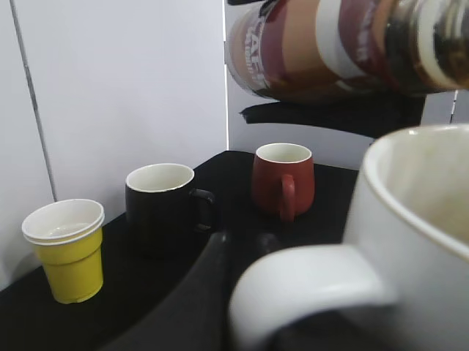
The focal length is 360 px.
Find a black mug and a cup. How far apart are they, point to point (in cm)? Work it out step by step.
Black mug: at (166, 208), depth ≈ 39.9 cm
Cup: at (77, 276), depth ≈ 34.4 cm
Difference in the image plane ≈ 9.3 cm
Depth difference = 39.9 - 34.4 = 5.5 cm
Straight-line distance = sqrt(difference in the image plane^2 + depth difference^2) = sqrt(9.3^2 + 5.5^2) = 10.8 cm
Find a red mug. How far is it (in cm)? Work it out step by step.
Position in the image: (282, 190)
Edge pixels: (252, 182), (314, 182)
Apparent size = 314 - 252 = 62 px
Real size ≈ 8.4 cm
Distance from the camera = focal length * real size / apparent size = 360 * 8.4 / 62 = 48.8 cm
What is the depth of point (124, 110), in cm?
49.0
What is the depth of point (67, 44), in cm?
40.3
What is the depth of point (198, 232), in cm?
43.9
